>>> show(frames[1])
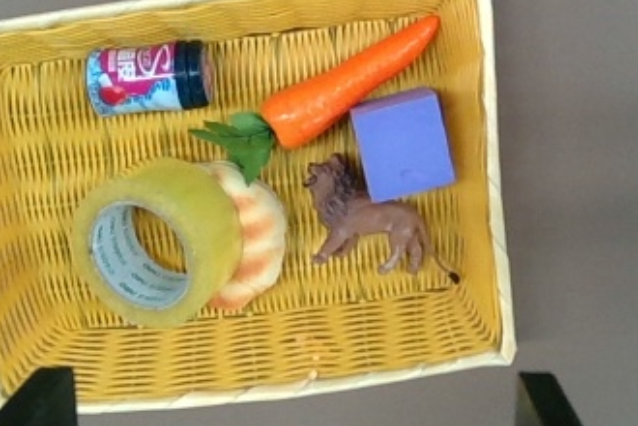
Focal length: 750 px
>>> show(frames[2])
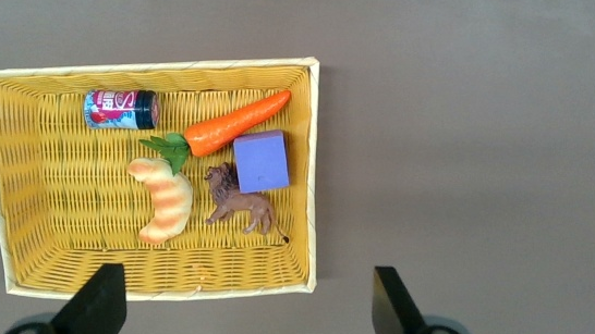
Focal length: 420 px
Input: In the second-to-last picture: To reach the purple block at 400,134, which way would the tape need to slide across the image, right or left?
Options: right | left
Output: right
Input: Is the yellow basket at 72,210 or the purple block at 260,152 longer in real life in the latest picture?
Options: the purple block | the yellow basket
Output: the yellow basket
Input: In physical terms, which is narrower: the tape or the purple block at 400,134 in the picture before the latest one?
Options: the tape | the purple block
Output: the purple block
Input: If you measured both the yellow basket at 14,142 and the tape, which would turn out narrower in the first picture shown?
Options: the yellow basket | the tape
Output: the tape
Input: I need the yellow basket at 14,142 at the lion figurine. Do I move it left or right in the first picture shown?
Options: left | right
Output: right
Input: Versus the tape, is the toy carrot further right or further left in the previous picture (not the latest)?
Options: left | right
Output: right
